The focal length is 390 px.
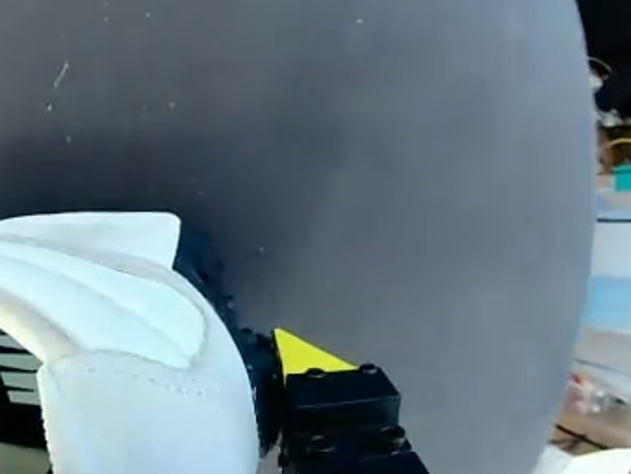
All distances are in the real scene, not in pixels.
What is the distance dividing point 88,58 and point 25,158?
0.156 feet

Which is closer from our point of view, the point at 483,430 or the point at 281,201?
the point at 281,201

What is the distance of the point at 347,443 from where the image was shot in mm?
76

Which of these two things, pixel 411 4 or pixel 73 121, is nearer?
pixel 73 121

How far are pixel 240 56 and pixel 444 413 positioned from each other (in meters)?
0.212

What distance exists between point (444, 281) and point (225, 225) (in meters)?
0.112

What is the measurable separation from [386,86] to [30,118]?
155mm

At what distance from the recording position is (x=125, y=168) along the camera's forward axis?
133 mm

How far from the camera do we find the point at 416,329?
18.7cm

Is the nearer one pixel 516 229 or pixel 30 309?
pixel 30 309

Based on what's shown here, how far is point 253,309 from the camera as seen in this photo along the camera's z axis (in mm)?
156

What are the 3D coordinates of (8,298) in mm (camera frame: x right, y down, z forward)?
(-57, 14, 58)

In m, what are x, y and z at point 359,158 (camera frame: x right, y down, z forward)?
(0.019, -0.033, 0.168)

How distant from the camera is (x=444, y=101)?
18.4 centimetres

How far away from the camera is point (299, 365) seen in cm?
10.3

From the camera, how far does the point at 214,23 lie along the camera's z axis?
14.0 cm

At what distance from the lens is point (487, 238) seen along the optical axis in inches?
7.90
